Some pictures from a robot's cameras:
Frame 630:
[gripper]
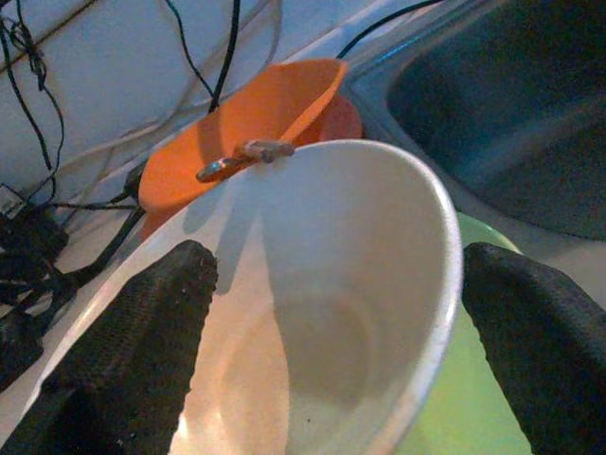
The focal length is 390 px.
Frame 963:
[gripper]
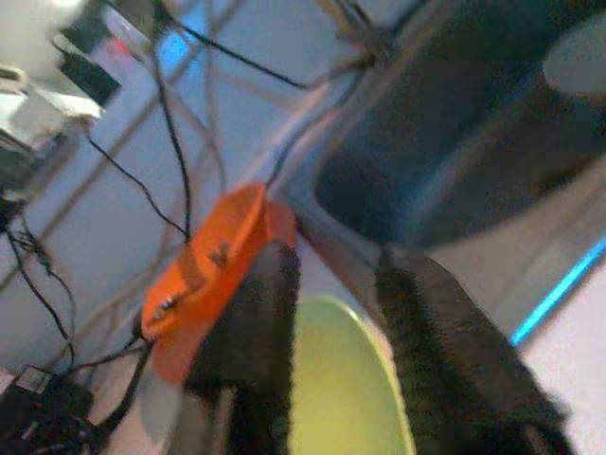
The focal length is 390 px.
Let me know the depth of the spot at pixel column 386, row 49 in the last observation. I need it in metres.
0.513 metres
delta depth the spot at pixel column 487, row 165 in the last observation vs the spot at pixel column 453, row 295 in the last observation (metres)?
0.431 metres
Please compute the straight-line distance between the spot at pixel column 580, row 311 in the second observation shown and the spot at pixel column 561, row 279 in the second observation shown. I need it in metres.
0.015 metres
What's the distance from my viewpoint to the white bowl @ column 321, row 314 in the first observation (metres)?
0.144 metres
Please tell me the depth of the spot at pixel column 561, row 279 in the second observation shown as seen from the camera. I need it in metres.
0.161 metres
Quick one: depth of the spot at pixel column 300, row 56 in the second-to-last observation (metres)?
0.457 metres
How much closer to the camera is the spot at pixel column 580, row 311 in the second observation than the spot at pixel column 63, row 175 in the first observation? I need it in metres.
0.354 metres
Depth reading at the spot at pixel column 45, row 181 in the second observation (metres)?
0.480 metres
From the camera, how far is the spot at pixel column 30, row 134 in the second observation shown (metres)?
0.450 metres
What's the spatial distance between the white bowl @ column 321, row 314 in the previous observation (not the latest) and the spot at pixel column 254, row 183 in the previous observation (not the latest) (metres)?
0.058 metres
